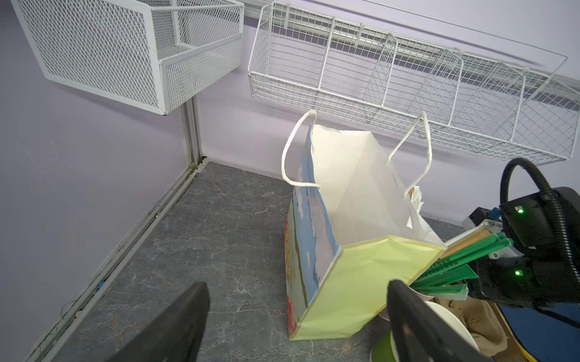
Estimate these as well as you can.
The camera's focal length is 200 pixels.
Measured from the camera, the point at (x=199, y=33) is 42.4 centimeters away.
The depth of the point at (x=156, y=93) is 22.7 centimeters.
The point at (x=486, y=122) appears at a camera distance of 47.3 centimeters.
